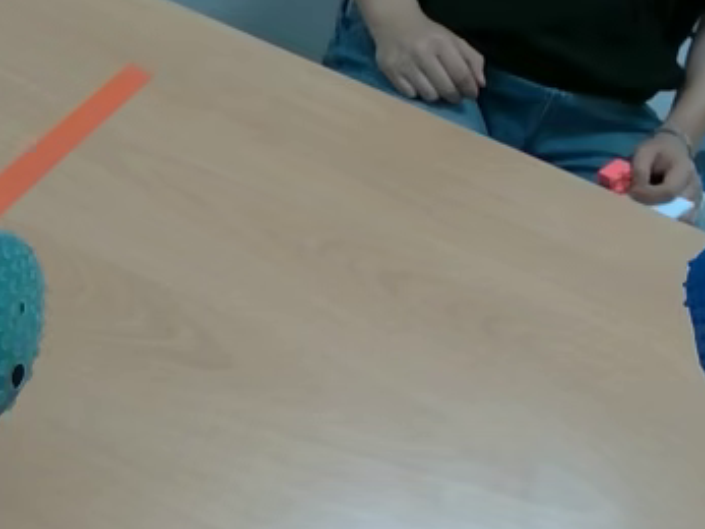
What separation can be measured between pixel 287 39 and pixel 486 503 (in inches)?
35.73

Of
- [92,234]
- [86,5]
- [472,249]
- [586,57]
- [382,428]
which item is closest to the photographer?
[382,428]

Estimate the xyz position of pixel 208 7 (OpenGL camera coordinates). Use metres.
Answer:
(-0.201, 0.361, -1.131)

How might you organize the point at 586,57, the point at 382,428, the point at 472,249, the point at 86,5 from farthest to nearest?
the point at 586,57 → the point at 86,5 → the point at 472,249 → the point at 382,428

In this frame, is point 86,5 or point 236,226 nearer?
point 236,226

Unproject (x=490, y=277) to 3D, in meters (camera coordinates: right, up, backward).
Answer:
(0.090, -0.009, -0.515)

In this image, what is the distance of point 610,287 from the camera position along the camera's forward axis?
1.756 feet

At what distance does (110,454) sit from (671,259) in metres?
0.406

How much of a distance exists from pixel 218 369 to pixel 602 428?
8.67 inches

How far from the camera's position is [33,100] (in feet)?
1.741

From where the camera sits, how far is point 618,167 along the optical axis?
2.834 ft

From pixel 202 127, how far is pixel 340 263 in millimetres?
144

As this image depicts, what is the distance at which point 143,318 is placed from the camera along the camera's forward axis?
43.8cm

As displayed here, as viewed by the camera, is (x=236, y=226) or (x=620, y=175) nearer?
(x=236, y=226)

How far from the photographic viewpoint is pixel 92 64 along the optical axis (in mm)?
570

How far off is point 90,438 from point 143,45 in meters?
0.321

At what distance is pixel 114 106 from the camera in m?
0.545

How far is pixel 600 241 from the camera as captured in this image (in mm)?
565

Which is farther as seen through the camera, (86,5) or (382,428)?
(86,5)

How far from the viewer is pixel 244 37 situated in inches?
24.95

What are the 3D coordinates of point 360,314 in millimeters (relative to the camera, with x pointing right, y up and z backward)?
(5, -29, -472)

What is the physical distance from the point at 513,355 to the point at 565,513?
10.1 centimetres

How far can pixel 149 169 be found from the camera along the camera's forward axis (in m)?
0.512
